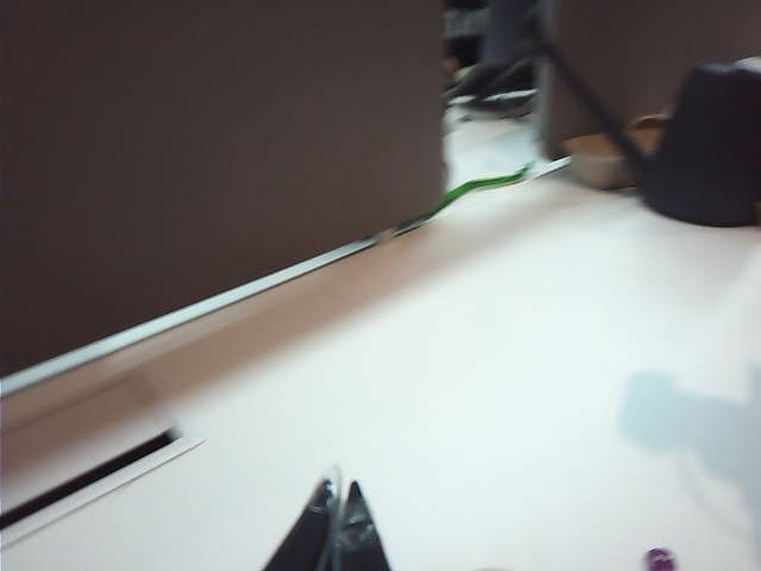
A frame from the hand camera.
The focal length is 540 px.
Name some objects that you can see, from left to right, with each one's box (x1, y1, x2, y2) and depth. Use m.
1. green cord: [421, 163, 532, 220]; 0.760 m
2. black watering can: [530, 15, 761, 227]; 0.637 m

